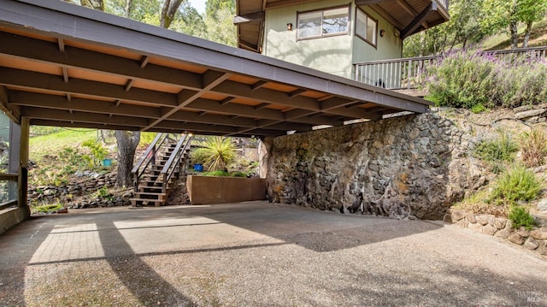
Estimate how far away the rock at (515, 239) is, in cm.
364.1
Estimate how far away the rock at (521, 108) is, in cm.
490.6
